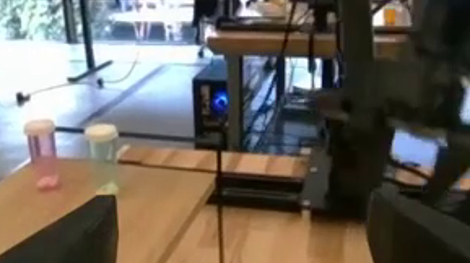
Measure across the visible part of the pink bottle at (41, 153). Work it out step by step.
True span ≈ 6.6 cm
Opposite edges: (38, 120), (45, 189)
Span in pixels = √((45 - 38)² + (189 - 120)²) = 69 px
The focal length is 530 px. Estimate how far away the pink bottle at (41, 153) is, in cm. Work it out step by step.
Distance = focal length × true span / span in pixels = 530 × 6.6 / 69 = 50.7 cm
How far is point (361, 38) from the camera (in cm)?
64.9
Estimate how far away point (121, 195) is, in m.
0.467
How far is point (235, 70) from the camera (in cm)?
209.9
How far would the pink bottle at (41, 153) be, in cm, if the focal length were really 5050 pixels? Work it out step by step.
Distance = focal length × true span / span in pixels = 5050 × 6.6 / 69 = 483.0 cm
